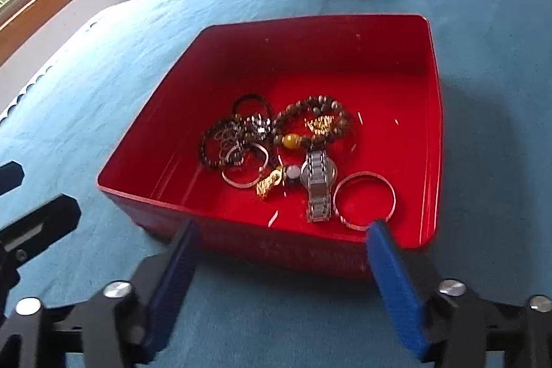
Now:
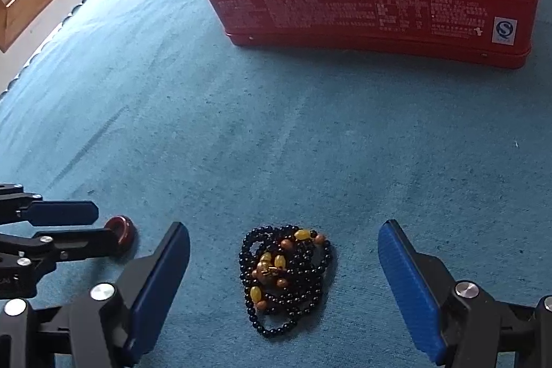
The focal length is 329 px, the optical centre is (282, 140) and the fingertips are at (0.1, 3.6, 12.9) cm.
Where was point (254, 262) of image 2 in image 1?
out of view
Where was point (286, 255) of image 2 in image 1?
out of view
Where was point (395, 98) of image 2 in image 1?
[277, 324]
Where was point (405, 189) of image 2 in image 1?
out of view
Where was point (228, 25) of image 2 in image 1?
[131, 216]
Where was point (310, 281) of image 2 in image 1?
out of view
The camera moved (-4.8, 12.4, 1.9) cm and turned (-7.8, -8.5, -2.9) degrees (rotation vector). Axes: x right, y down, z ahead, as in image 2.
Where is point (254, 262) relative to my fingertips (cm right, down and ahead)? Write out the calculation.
Same point in image 1: out of view, so can't triangulate
Depth ≈ 15.8 cm
Right of the camera ≈ -1.4 cm
Down from the camera ≈ 6.2 cm
Offset = (right, down, depth) - fingertips = (-1.4, 6.2, 15.8) - (0.1, 3.6, 12.9) = (-1.5, 2.6, 2.9) cm
Is that point where the fingertips would close? no
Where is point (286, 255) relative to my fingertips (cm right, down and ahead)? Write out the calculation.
Same point in image 1: out of view, so can't triangulate
Depth ≈ 15.4 cm
Right of the camera ≈ 0.2 cm
Down from the camera ≈ 5.6 cm
Offset = (right, down, depth) - fingertips = (0.2, 5.6, 15.4) - (0.1, 3.6, 12.9) = (0.1, 2.0, 2.5) cm
Is that point where the fingertips would close? no
